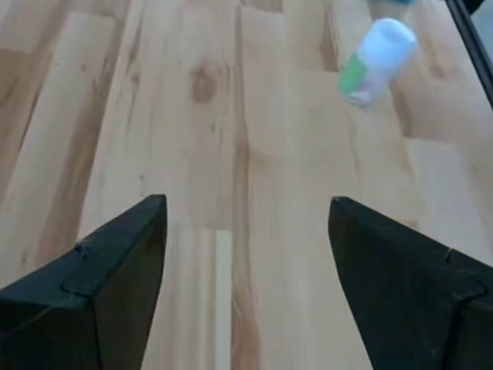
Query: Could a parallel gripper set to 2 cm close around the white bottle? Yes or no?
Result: No
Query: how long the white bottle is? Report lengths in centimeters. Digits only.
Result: 6.8
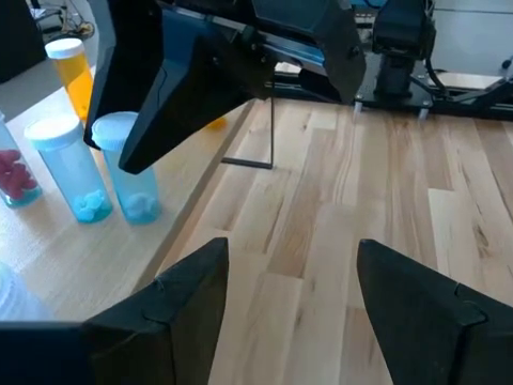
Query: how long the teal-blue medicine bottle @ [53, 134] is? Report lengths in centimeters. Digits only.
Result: 6.3
